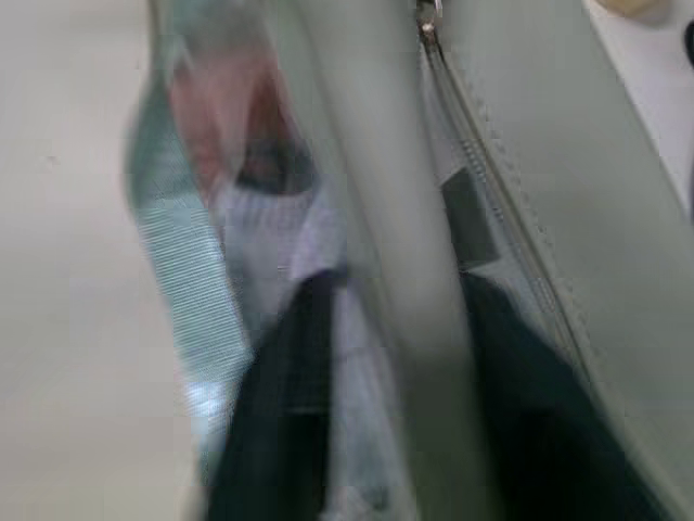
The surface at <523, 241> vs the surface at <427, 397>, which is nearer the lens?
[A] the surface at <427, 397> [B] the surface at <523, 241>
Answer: [A]
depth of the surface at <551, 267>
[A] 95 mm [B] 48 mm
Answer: [A]
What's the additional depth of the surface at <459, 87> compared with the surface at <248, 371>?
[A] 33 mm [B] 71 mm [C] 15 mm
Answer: [A]
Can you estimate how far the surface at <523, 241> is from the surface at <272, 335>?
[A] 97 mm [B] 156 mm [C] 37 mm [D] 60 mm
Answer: [D]
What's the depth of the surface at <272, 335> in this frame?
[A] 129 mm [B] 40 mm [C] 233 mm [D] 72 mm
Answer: [D]
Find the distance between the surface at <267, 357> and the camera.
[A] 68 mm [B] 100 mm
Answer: [A]
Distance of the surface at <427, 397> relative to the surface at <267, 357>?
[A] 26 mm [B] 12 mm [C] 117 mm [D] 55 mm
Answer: [A]
